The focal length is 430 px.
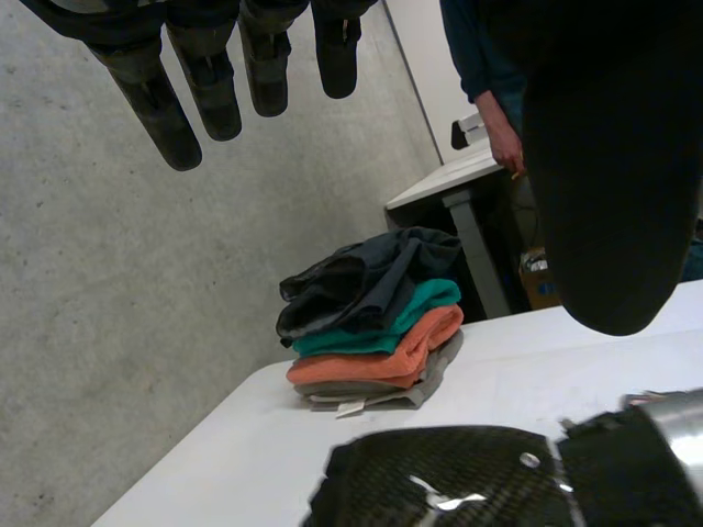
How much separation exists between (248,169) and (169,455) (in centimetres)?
67.6

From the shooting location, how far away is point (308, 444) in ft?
1.850

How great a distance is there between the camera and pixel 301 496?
0.466 metres

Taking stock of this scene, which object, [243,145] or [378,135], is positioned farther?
[378,135]

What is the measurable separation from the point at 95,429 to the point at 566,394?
643mm

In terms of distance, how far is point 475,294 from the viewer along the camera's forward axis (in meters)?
1.782

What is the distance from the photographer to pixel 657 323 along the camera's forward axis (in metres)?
0.508

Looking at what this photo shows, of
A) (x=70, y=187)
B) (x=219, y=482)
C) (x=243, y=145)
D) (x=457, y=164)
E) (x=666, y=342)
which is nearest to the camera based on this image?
(x=666, y=342)

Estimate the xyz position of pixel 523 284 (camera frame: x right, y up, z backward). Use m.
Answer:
(0.701, -0.073, -1.767)

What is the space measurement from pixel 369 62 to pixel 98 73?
1.496 m

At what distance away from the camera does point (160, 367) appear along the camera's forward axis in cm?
74.9

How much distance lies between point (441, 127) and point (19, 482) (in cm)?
241.9

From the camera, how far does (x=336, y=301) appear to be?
56.9cm

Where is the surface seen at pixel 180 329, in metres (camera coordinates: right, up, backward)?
(-0.321, -0.117, -0.802)

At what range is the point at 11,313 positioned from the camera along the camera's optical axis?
0.581m

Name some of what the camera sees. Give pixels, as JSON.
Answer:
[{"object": "person", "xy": [494, 66]}]

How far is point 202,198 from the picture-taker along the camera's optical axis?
92.9 cm

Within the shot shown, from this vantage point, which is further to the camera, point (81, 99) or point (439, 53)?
point (439, 53)
